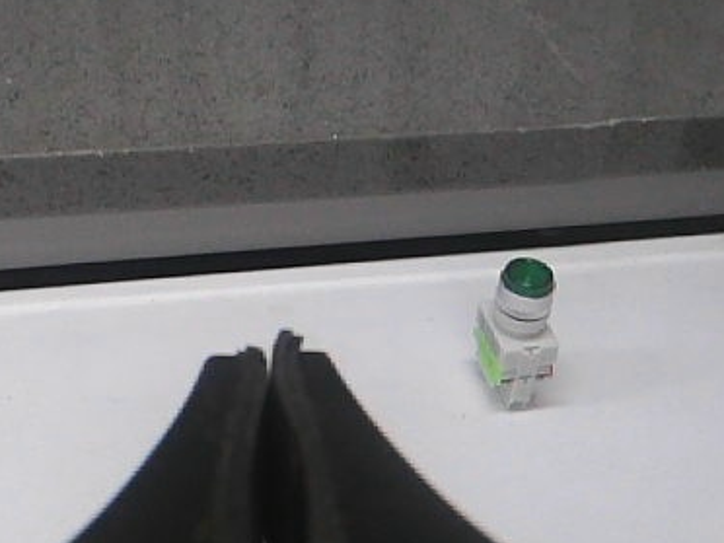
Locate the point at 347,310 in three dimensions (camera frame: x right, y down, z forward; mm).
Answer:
(-9, 23, 562)

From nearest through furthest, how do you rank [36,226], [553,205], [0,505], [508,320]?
1. [0,505]
2. [508,320]
3. [36,226]
4. [553,205]

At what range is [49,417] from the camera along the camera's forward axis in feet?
1.57

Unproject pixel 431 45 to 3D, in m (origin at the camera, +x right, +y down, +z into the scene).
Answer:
(0.044, -0.145, 0.612)

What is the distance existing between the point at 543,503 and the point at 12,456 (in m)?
0.26

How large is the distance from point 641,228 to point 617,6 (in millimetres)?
159

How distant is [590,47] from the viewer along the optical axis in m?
0.62

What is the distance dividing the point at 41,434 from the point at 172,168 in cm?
15.3

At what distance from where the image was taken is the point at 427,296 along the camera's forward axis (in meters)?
0.58

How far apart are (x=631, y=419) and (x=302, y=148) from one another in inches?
8.69

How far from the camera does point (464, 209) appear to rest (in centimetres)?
58.5

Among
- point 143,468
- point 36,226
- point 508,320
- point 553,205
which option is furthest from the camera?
point 553,205

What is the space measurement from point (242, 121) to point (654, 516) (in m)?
0.29

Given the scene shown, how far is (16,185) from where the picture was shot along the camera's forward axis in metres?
0.49

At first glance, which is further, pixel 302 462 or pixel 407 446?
pixel 407 446

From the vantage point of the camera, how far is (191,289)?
0.56 m

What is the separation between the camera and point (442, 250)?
1.984 ft

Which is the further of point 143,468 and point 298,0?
point 298,0

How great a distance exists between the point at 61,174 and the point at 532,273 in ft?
0.81

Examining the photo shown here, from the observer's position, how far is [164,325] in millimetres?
537

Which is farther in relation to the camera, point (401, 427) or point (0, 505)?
point (401, 427)

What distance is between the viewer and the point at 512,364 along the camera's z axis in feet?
1.61

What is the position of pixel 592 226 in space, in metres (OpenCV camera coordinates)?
(0.145, -0.029, 0.624)
